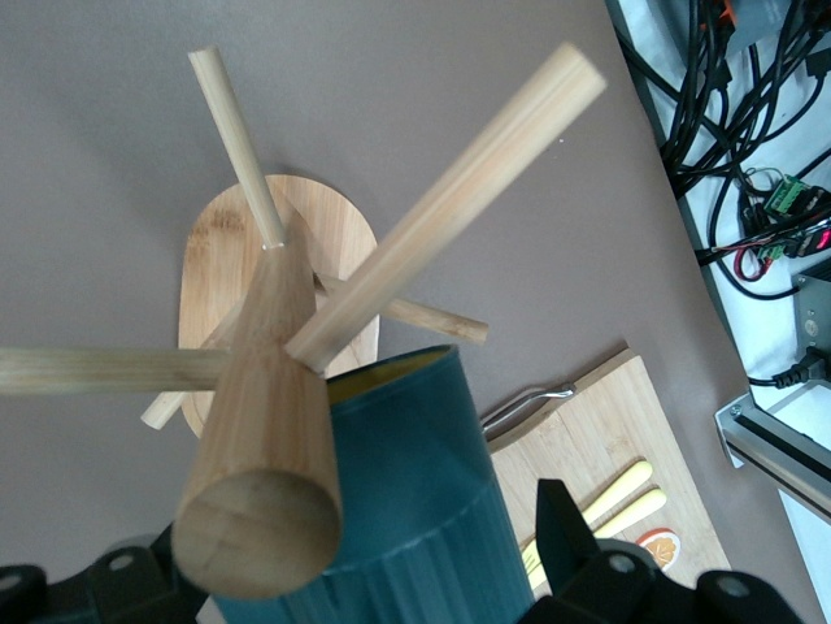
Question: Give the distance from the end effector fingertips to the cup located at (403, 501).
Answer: roughly 2.0 in

